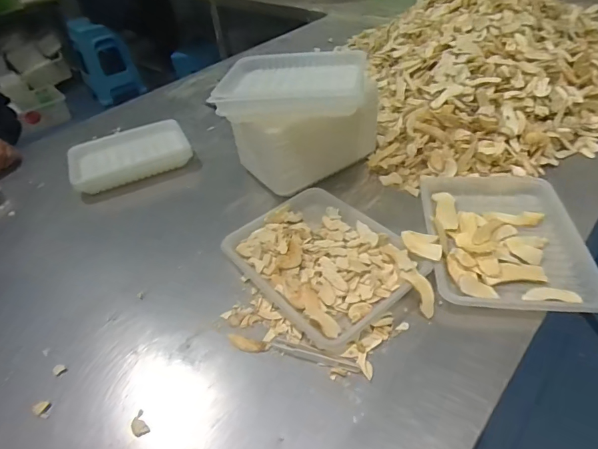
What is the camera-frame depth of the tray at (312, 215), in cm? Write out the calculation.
Edge pixels: (276, 207), (380, 318)
Actual size across the view ≈ 22.7 cm
Apparent size = √((380 - 276)² + (318 - 207)²) = 152 px
Focal length ≈ 400 px
Distance from the camera = focal length · actual size / apparent size = 400 · 22.7 / 152 = 59.7 cm
